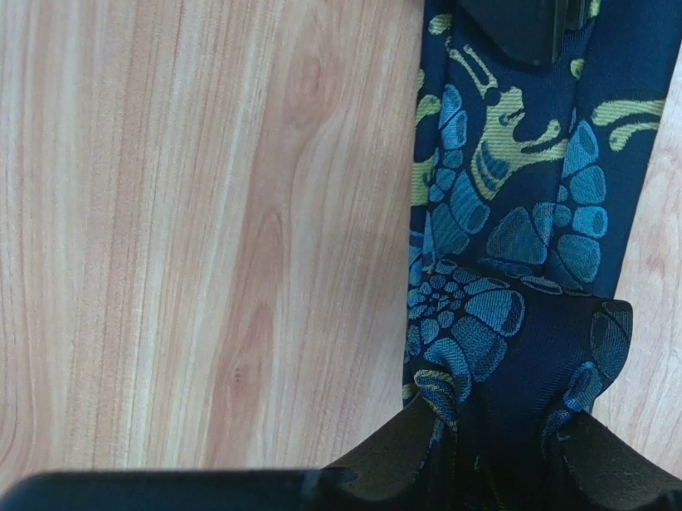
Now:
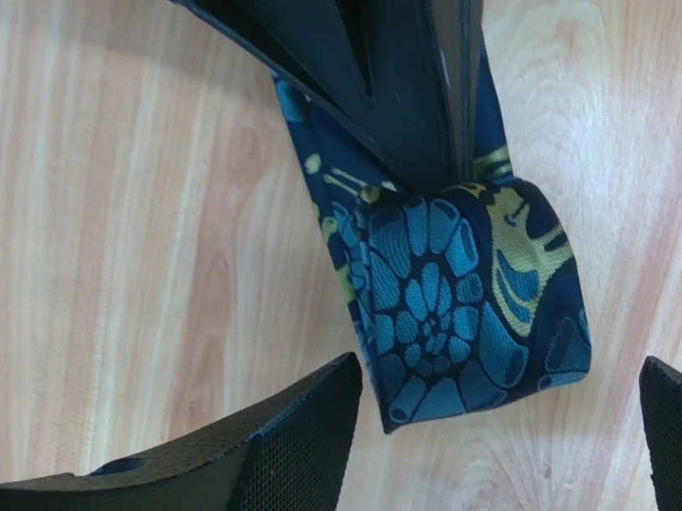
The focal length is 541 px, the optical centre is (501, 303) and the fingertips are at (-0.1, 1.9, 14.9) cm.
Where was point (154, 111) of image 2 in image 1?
[201, 27]
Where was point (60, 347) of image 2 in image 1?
[96, 297]
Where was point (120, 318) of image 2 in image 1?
[161, 270]
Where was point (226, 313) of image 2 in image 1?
[278, 274]
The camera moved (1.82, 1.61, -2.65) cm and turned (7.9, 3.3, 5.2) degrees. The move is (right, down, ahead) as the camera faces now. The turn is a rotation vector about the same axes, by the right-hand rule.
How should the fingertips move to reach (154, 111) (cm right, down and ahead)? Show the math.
In image 1: (201, 27)
Lens distortion: small
Corrected for the turn = (201, 27) rotated by (-7.9, -3.3, -5.2) degrees = (157, 136)
Shift in y = 136 − 111 = 25 px
Pixels from centre = 136 − 303 = -167 px
Depth = (focal length × move down − pixels from centre × move ahead) ÷ shift = (541 × 1.61 − (-167) × (-2.65)) ÷ 25 = (871.01 − 442.55) ÷ 25 = 428.46 ÷ 25 = 17.1 cm
Right of the camera ≈ -11.1 cm
Down from the camera ≈ -6.2 cm
Offset = (right, down, depth) − fingertips = (-11.1, -6.2, 17.1) − (-0.1, 1.9, 14.9) = (-11.0, -8.1, 2.2) cm
Would closing now pinch that exact spot? no
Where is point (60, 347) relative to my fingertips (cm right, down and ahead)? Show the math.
In image 1: (96, 297)
Lens distortion: small
Corrected for the turn = (96, 297) rotated by (-7.9, -3.3, -5.2) degrees = (44, 414)
Shift in y = 414 − 347 = 67 px
Pixels from centre = 414 − 303 = 111 px
Depth = (focal length × move down − pixels from centre × move ahead) ÷ shift = (541 × 1.61 − 111 × (-2.65)) ÷ 67 = (871.01 − (-294.15)) ÷ 67 = 1165.16 ÷ 67 = 17.4 cm
Right of the camera ≈ -14.5 cm
Down from the camera ≈ 1.4 cm
Offset = (right, down, depth) − fingertips = (-14.5, 1.4, 17.4) − (-0.1, 1.9, 14.9) = (-14.4, -0.5, 2.5) cm
Would closing now pinch that exact spot? no
